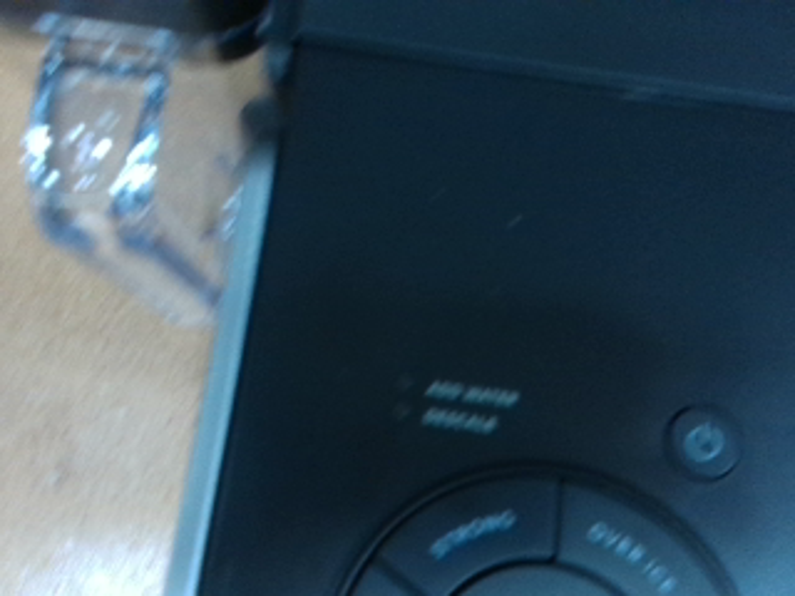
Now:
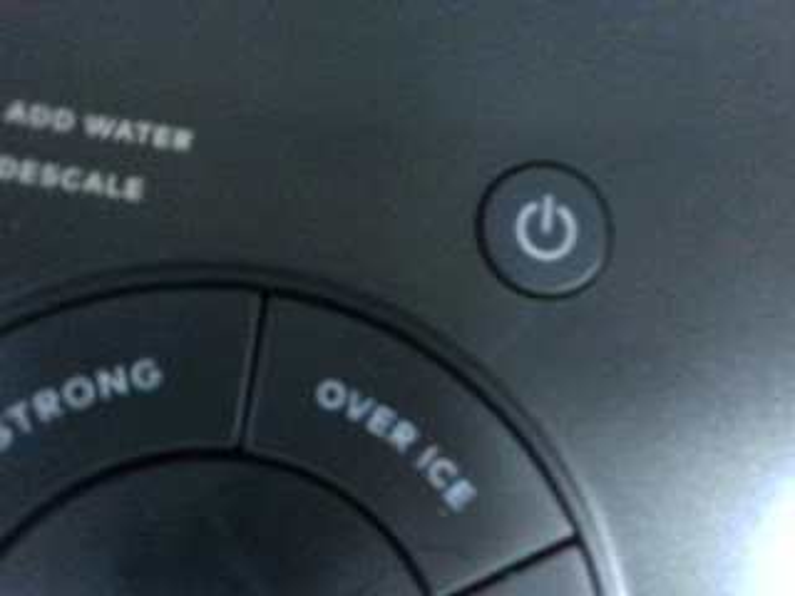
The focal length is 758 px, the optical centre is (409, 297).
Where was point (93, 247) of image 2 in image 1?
[475, 453]
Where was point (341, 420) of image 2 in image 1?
[603, 545]
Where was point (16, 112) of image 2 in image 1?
[435, 386]
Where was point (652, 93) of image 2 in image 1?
[757, 363]
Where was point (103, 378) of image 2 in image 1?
[488, 519]
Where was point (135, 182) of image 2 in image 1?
[493, 419]
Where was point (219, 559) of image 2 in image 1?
out of view
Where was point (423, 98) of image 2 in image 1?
[632, 370]
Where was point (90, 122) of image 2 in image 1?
[470, 389]
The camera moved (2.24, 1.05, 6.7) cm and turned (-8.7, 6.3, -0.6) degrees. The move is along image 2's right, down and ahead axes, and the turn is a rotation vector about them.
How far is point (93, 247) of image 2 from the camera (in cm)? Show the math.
In image 1: (475, 453)
Lens distortion: small
With the camera's turn undone = (475, 453) rotated by (8.7, -6.3, 0.6) degrees = (390, 336)
Shift in x = 390 - 93 = 297 px
Pixels from centre = 390 - 409 = -19 px
Depth = (focal length * move right - pixels from centre * move ahead) / shift = (758 * 2.24 - (-19) * 6.7) / 297 = (1697.92 - (-127.3)) / 297 = 1825.22 / 297 = 6.1 cm
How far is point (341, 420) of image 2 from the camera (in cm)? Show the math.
In image 1: (603, 545)
Lens distortion: small
With the camera's turn undone = (603, 545) rotated by (8.7, -6.3, 0.6) degrees = (509, 420)
Shift in x = 509 - 341 = 168 px
Pixels from centre = 509 - 409 = 100 px
Depth = (focal length * move right - pixels from centre * move ahead) / shift = (758 * 2.24 - 100 * 6.7) / 168 = (1697.92 - 670) / 168 = 1027.92 / 168 = 6.1 cm
